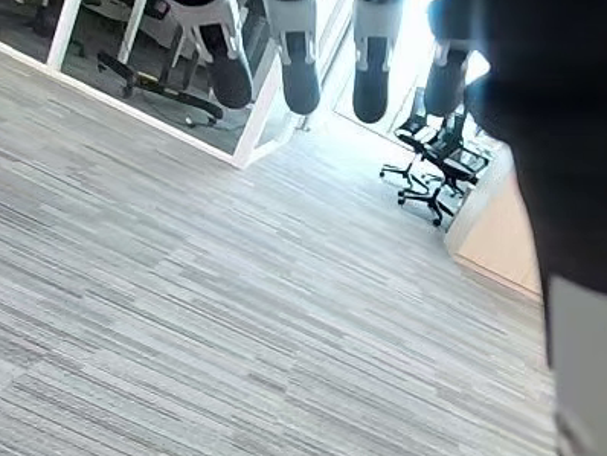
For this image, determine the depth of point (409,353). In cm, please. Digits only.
160.1

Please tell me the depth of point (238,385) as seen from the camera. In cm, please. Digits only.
116.1

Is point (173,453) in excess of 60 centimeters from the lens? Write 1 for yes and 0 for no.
1

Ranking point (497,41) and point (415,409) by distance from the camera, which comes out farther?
point (415,409)

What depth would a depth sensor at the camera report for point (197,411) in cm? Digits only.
104.4

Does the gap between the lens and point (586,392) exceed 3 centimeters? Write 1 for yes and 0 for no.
1

